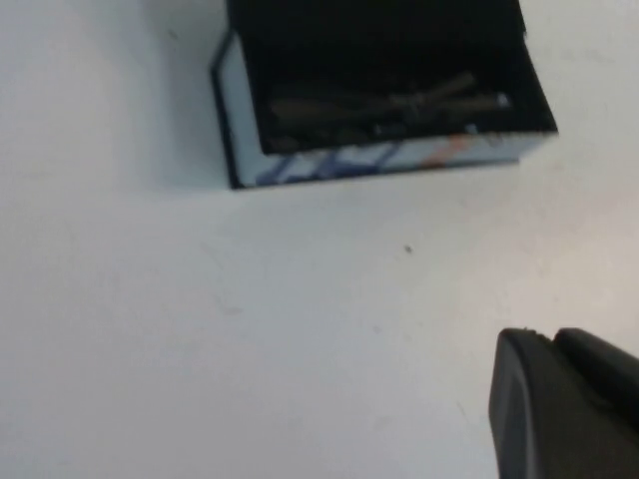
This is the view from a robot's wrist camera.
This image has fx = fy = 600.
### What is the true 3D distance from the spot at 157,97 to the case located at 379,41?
Around 0.118 meters.

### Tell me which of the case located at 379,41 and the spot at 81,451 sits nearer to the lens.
The spot at 81,451.

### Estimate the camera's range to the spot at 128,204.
Around 0.293 meters.

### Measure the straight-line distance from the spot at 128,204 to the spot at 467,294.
Around 0.183 meters.

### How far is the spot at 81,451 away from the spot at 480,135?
Around 0.240 meters.

